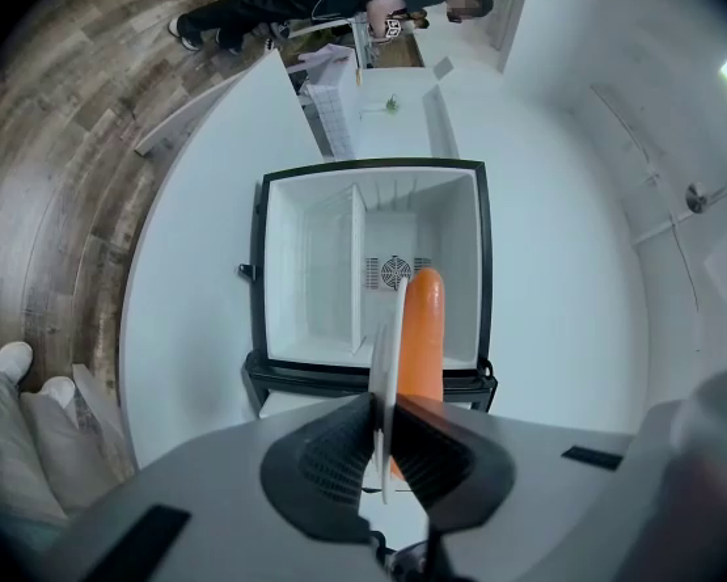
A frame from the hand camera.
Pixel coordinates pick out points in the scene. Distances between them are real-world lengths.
The straight-line distance between the spot at pixel x=224, y=223 and the spot at pixel x=241, y=307 is 164 mm.
Of the spot at pixel x=241, y=307 and the spot at pixel x=535, y=401, the one with the larger depth is the spot at pixel x=535, y=401.
Seen from the camera, the spot at pixel x=224, y=223 lies at a depth of 318 mm.
The straight-line distance between the spot at pixel x=527, y=401 and the spot at pixel x=535, y=401 is 48 mm.
A string stretched from the spot at pixel x=210, y=184 to the spot at pixel x=452, y=178 would measure 445 mm.
The distance between the lens and the spot at pixel x=228, y=171 is 306 mm.
The spot at pixel x=527, y=401 has a depth from the camera of 659 mm.
Between the spot at pixel x=452, y=178 and the spot at pixel x=210, y=184, the one more in the foreground is the spot at pixel x=210, y=184.
